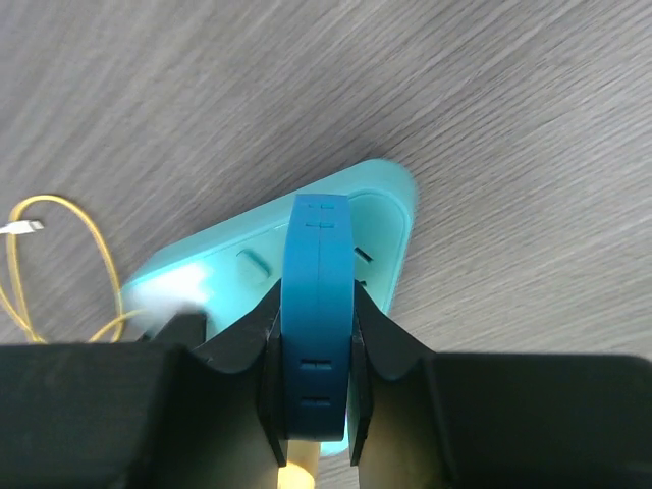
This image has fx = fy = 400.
The point at <262, 439> appears at a camera distance of 79mm.
Measured in 3D, the distance from the point at <542, 184> to the point at <398, 158> is 60mm.
When the point at <542, 184> and the point at <0, 247> are compared by distance to the camera, the closer is the point at <542, 184>.
For the point at <281, 370> versus the point at <418, 133>, closer to the camera is the point at <281, 370>.
Checking the point at <398, 158> against the point at <265, 310>, the farther from the camera turns out to be the point at <398, 158>.
